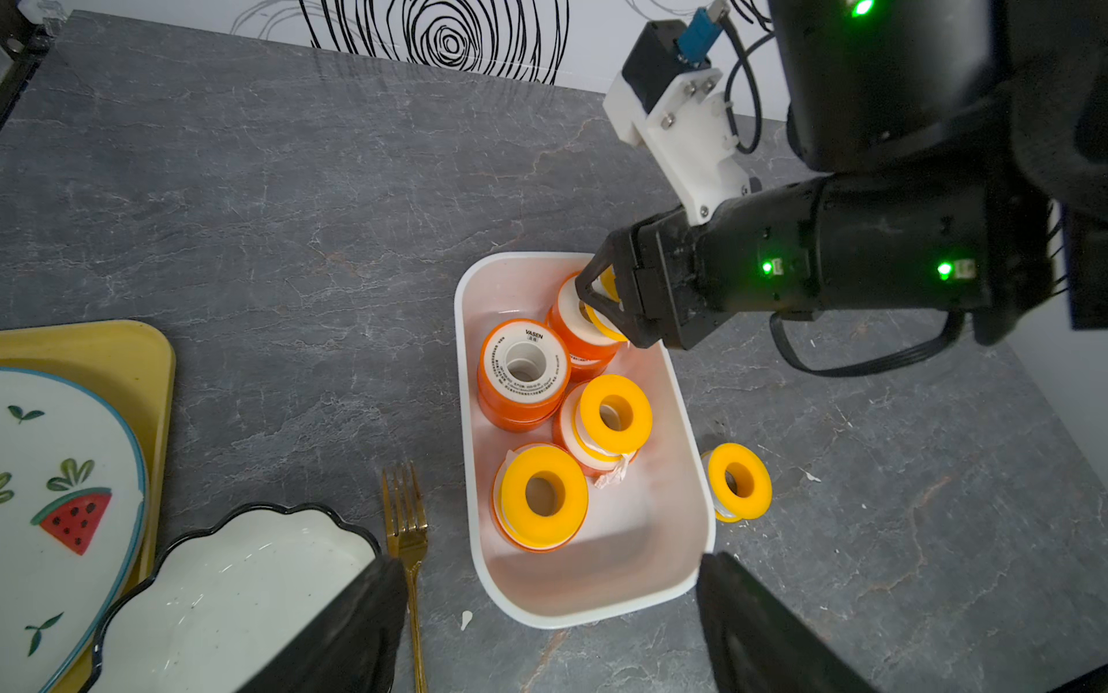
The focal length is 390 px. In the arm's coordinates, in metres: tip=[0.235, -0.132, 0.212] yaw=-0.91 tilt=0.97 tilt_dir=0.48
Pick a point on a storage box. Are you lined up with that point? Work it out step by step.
Storage box: pixel (599, 611)
Where the gripper would land, going straight down: (488, 567)
Error right in the picture ≈ 0.065 m
Error up in the picture ≈ -0.021 m
Picture right, in the arm's axes = (cos(yaw), sin(yaw)) = (cos(-0.91), sin(-0.91)) = (0.614, -0.790)
Picture up, in the arm's axes = (-sin(yaw), cos(yaw)) = (0.790, 0.614)
Move = error right · picture right + error up · picture up = 0.065 · (0.614, -0.790) + (-0.021) · (0.790, 0.614) = (0.023, -0.064) m
New position = tip + move = (0.235, -0.132) + (0.023, -0.064) = (0.258, -0.196) m
Distance to move = √(0.023² + (-0.064)²) = 0.068 m
Lined up (within 0.02 m)? 0.068 ≥ 0.02, so no
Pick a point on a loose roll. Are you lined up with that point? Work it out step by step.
Loose roll: pixel (756, 479)
Where the gripper would land, going straight down: (488, 567)
Error right in the picture ≈ 0.225 m
Error up in the picture ≈ 0.060 m
Picture right, in the arm's axes = (cos(yaw), sin(yaw)) = (cos(-0.91), sin(-0.91)) = (0.614, -0.790)
Picture up, in the arm's axes = (-sin(yaw), cos(yaw)) = (0.790, 0.614)
Move = error right · picture right + error up · picture up = 0.225 · (0.614, -0.790) + 0.060 · (0.790, 0.614) = (0.186, -0.141) m
New position = tip + move = (0.235, -0.132) + (0.186, -0.141) = (0.421, -0.273) m
Distance to move = √(0.186² + (-0.141)²) = 0.233 m
Lined up (within 0.02 m)? 0.233 ≥ 0.02, so no
